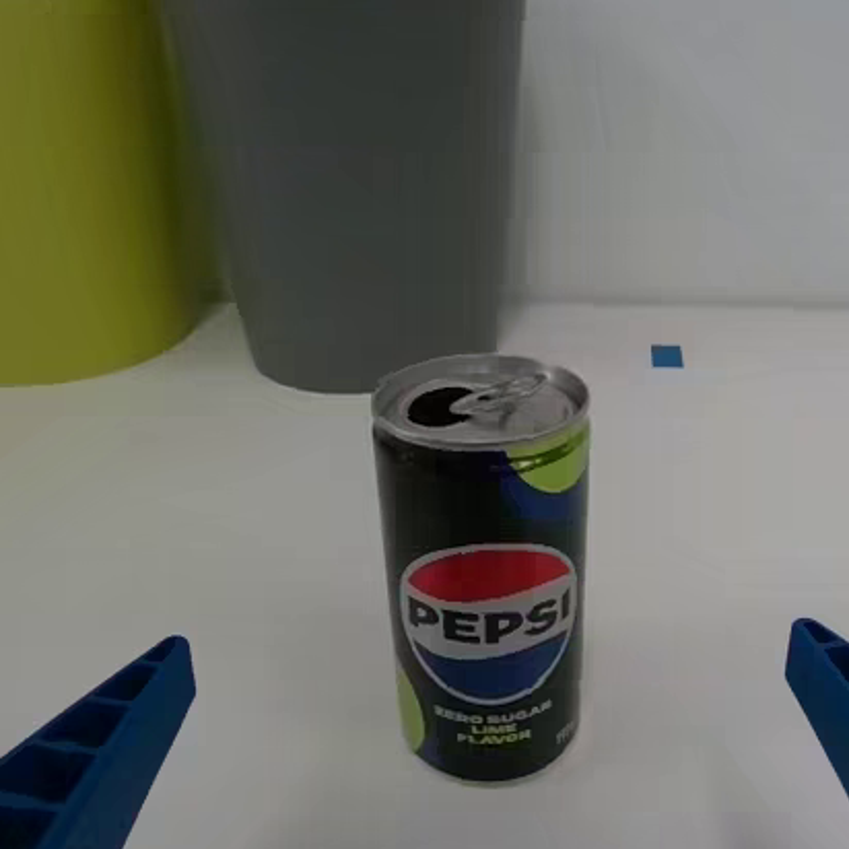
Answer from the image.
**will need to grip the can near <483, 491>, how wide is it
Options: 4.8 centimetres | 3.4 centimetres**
4.8 centimetres

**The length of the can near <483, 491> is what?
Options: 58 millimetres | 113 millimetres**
113 millimetres

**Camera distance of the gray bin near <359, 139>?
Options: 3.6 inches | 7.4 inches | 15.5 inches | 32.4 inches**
15.5 inches

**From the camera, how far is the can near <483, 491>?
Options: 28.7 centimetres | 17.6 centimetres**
17.6 centimetres

